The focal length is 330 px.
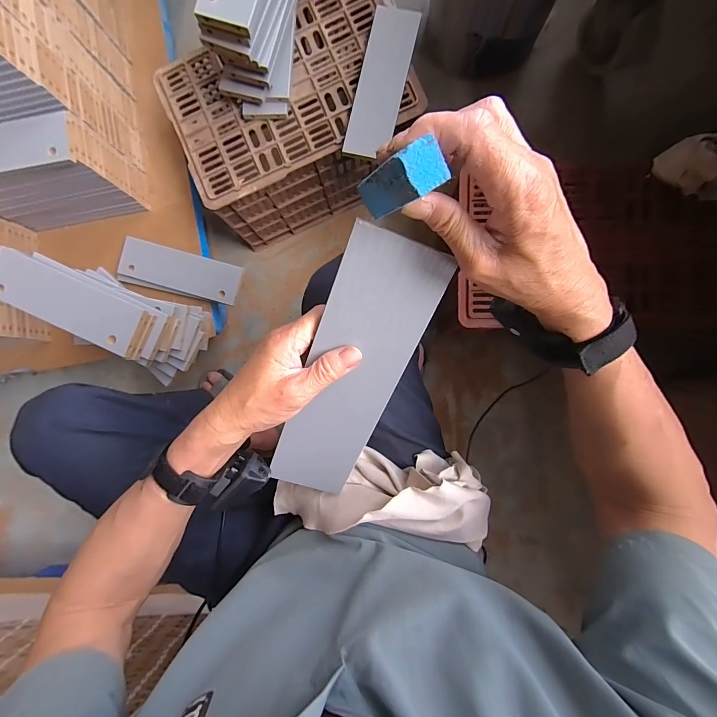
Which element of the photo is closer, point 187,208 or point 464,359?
point 187,208

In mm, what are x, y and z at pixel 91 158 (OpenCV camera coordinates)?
(-471, -354, 587)

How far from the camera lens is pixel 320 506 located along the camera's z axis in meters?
0.373

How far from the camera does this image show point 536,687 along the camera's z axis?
191 mm

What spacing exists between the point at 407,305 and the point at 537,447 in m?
0.701

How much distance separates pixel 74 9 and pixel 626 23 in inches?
40.22

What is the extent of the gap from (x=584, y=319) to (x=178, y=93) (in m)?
0.803

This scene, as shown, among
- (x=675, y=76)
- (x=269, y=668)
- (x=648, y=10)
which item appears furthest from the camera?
(x=675, y=76)

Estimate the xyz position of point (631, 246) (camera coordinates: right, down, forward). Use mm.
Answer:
(480, -197, 583)

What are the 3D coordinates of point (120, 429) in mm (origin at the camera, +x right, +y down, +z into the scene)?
(-282, 84, 395)

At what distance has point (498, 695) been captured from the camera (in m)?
0.186

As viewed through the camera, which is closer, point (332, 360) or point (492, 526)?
point (332, 360)

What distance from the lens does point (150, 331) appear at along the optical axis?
54.4 cm

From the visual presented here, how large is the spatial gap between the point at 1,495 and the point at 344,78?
131.2 cm

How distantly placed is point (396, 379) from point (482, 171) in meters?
0.171

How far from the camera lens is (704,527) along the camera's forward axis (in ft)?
0.852

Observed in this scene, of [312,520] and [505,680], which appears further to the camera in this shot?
[312,520]

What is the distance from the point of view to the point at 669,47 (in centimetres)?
76.8

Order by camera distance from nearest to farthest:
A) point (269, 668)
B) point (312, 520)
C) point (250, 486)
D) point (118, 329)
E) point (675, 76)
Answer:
point (269, 668) < point (250, 486) < point (312, 520) < point (118, 329) < point (675, 76)

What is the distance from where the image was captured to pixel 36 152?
0.549 meters

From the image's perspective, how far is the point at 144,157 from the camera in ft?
2.393

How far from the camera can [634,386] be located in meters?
0.250

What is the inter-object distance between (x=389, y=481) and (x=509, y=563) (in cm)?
63.9
